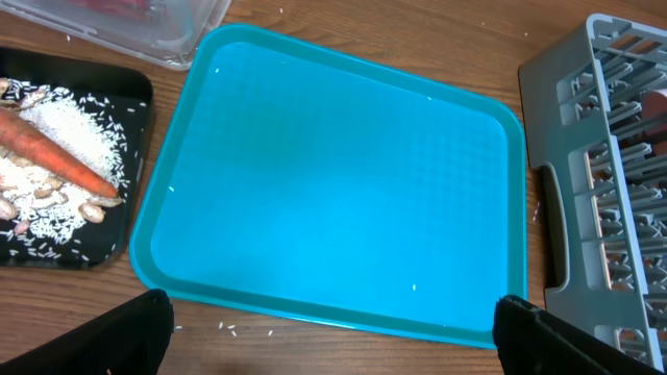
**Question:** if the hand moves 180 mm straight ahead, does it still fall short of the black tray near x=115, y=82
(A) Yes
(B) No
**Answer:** A

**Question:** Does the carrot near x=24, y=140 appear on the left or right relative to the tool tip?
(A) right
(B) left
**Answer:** B

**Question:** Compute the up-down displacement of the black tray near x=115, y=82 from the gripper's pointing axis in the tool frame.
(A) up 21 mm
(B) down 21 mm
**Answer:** A

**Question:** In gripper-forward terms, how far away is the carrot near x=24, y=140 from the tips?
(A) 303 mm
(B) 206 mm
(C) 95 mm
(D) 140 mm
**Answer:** B

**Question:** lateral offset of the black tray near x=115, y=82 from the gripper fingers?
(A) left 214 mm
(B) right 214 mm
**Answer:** A

